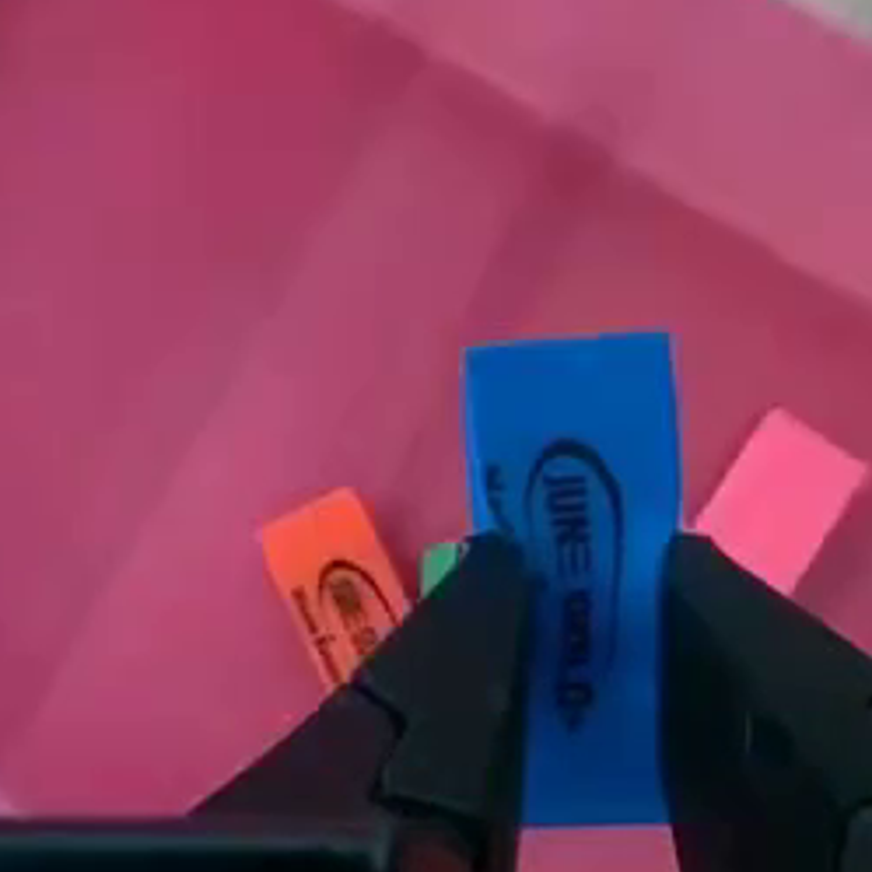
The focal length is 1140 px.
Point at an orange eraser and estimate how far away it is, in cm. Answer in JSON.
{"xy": [320, 572], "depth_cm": 21.0}
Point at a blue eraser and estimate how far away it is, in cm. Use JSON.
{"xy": [569, 565], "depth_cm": 9.9}
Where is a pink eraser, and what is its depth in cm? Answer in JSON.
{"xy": [775, 492], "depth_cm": 20.9}
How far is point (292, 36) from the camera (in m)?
0.231
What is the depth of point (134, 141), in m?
0.229
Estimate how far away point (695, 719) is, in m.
0.085
